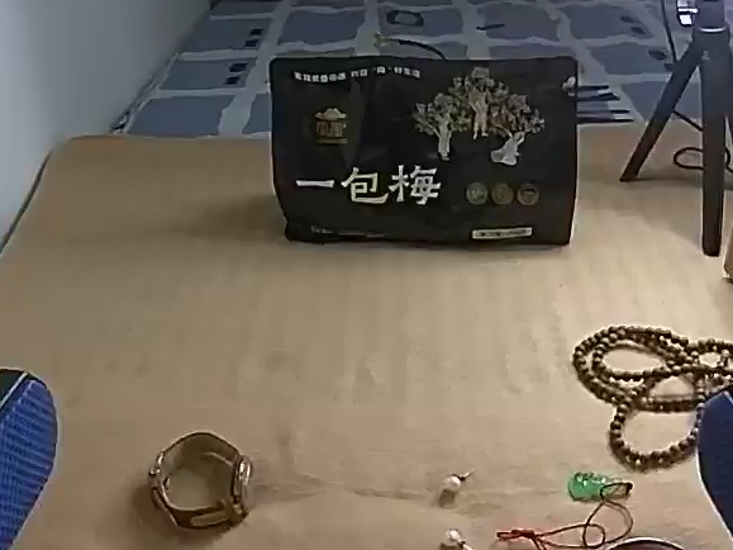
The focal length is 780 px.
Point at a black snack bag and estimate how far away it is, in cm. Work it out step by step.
Pixel: (377, 147)
Opposite edges: (272, 150), (576, 151)
Apparent span = sqrt((576 - 272)^2 + (151 - 150)^2) = 304 px
Actual span ≈ 23.6 cm
Depth = focal length * actual span / apparent span = 780 * 23.6 / 304 = 60.6 cm
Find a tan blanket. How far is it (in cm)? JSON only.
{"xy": [146, 284], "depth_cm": 58.0}
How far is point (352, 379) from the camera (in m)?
0.48
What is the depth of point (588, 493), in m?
0.39
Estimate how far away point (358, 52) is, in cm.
108.5
